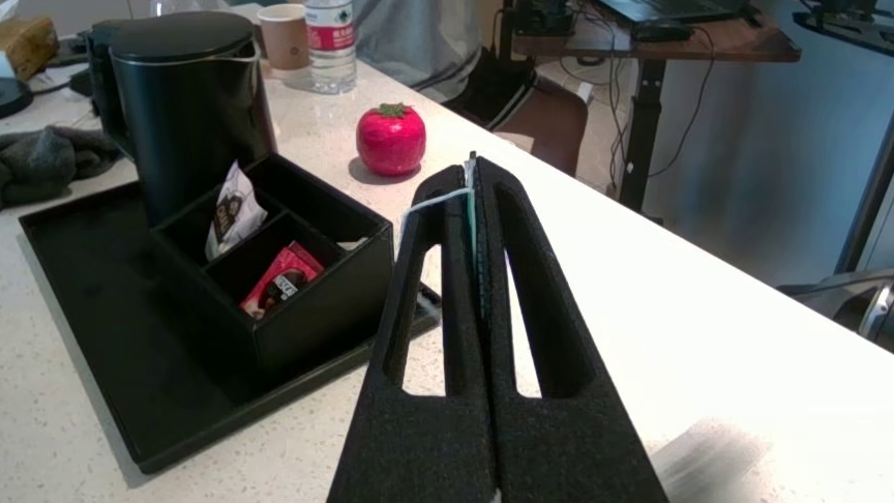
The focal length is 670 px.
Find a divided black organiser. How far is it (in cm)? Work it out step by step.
Pixel: (197, 366)
Endpoints: (79, 349), (369, 210)
Size in the image = sqrt((369 - 79)**2 + (349 - 210)**2) = 322 px
True size ~ 25.0 cm
Depth = focal length * true size / size in the image = 670 * 25.0 / 322 = 52.0 cm
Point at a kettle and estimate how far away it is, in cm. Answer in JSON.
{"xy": [174, 64], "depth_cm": 52.9}
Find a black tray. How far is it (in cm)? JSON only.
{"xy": [178, 403], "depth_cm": 46.2}
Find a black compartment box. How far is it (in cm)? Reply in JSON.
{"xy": [274, 346], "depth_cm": 44.8}
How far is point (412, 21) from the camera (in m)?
1.33
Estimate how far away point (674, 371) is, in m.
0.47
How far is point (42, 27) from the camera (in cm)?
103.6
